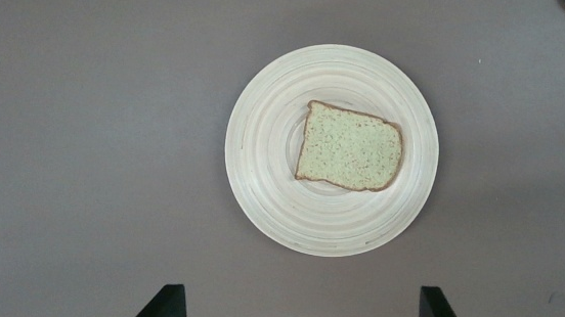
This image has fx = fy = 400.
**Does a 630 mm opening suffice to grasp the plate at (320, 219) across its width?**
yes

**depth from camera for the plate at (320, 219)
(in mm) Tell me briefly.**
The plate at (320, 219) sits 587 mm from the camera.

